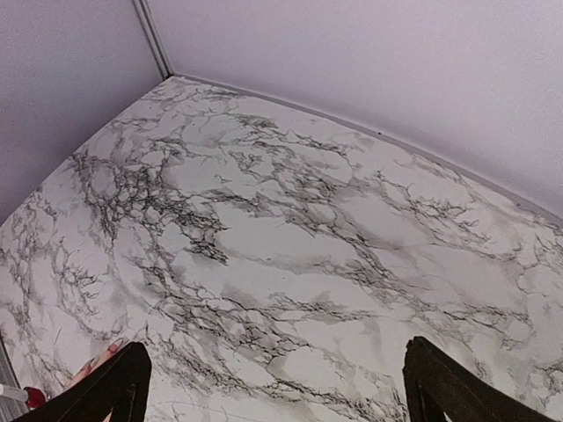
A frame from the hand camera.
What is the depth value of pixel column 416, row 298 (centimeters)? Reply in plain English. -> I'd estimate 32 cm.
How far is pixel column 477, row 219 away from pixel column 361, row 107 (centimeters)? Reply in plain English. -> About 28 cm.
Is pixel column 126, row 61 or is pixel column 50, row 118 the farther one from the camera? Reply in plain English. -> That would be pixel column 126, row 61.
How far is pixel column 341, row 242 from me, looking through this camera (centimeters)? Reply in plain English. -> The depth is 38 cm.
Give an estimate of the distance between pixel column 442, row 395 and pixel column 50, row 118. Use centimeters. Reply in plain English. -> I get 86 cm.
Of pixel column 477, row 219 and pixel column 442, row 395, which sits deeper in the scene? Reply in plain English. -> Pixel column 477, row 219 is further.
